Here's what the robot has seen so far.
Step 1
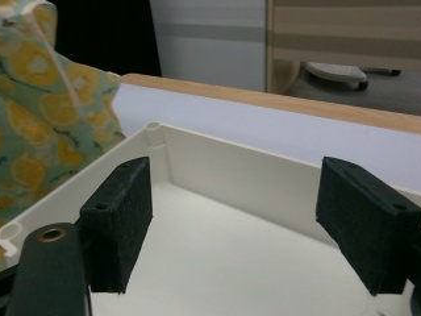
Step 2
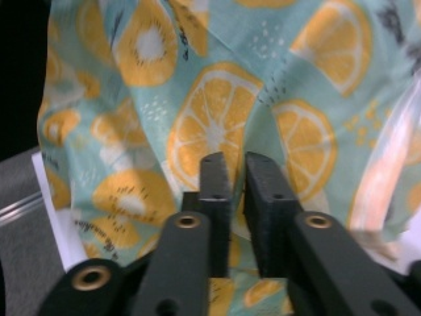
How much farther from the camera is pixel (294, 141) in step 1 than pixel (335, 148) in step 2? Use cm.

31.3 centimeters

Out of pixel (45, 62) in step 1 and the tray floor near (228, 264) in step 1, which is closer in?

pixel (45, 62) in step 1

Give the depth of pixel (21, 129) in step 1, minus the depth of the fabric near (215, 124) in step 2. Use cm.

13.5 centimeters

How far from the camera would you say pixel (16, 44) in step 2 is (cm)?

101.3 centimeters

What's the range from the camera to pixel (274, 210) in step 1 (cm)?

29.6 centimeters

